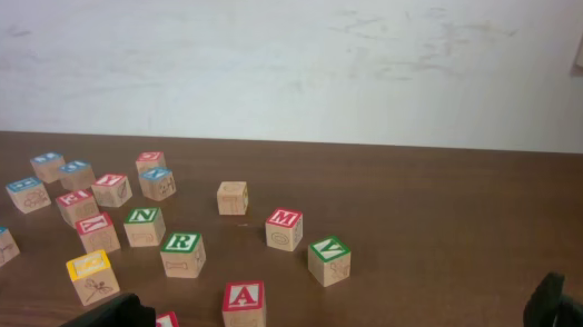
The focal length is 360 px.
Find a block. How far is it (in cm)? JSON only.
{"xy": [243, 303], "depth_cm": 27.7}
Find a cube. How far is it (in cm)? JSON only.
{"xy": [285, 223], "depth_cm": 36.8}
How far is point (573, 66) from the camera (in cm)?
53.2
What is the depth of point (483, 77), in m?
0.551
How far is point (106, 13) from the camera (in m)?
0.552
